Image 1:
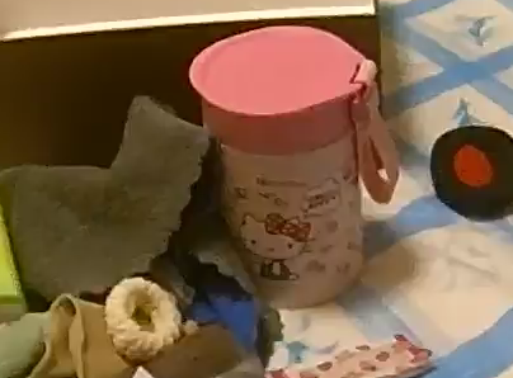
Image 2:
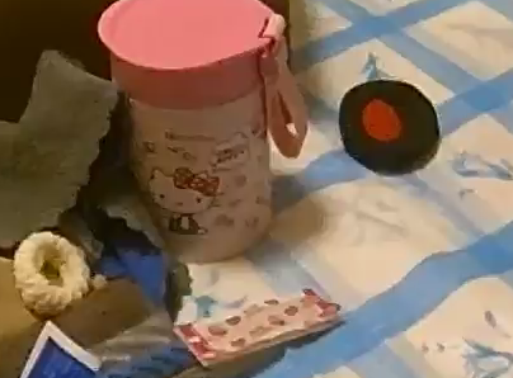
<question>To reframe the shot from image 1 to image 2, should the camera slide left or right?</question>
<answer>right</answer>
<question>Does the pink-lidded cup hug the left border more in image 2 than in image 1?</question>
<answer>yes</answer>
